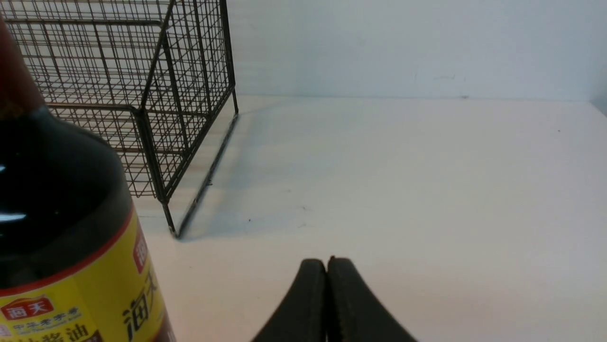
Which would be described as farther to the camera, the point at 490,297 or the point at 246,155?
the point at 246,155

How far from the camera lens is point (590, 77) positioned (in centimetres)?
55.0

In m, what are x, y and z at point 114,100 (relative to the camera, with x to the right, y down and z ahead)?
(-0.255, -0.101, 0.557)

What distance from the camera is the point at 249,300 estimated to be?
1.041 ft

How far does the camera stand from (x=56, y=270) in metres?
0.127

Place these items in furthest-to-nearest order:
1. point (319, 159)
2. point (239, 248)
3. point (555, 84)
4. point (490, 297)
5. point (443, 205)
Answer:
point (555, 84), point (319, 159), point (443, 205), point (239, 248), point (490, 297)

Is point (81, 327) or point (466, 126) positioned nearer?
point (81, 327)

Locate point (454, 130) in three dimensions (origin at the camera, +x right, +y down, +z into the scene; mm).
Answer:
(170, -58, 519)

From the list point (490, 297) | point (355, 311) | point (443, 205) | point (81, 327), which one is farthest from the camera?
point (443, 205)

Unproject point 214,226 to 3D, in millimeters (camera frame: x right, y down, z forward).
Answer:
(-88, 42, 385)

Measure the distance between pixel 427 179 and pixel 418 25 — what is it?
0.691 ft

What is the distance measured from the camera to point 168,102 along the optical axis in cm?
54.2

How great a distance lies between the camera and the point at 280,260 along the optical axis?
350mm

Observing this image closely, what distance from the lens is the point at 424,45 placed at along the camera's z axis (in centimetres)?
54.6

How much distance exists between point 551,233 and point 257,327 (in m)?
0.258

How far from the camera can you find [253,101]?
1.954 ft

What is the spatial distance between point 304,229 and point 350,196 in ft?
0.207

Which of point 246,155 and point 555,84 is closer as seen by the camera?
point 246,155

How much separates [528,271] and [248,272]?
0.715 ft

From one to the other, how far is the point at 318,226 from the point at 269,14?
299 mm

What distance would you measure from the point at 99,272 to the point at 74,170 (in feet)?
0.111

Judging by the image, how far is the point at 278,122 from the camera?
544 millimetres

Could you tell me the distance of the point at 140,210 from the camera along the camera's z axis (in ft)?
1.322
